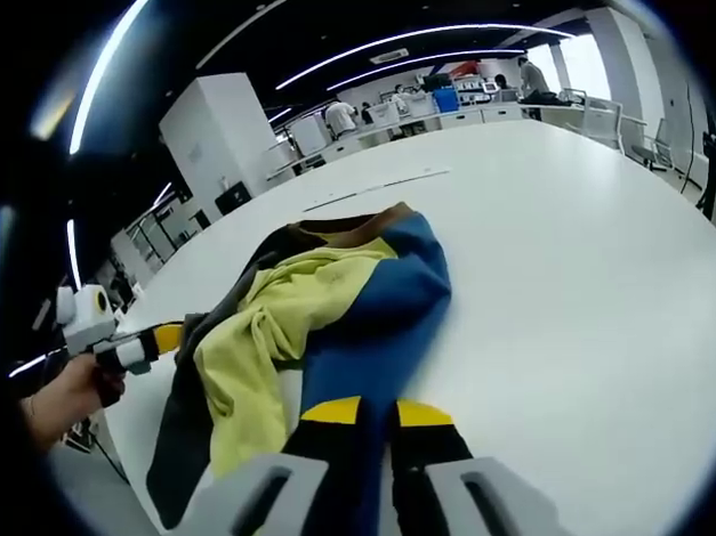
* **distance camera to pixel 477,346 (millimetres):** 119
* **pixel 234,419 camera range (millimetres):** 117
* **true distance pixel 307,404 to pixel 234,419 (millimetres):** 53
* **pixel 537,114 minus pixel 307,404 depth (millimetres):** 1999
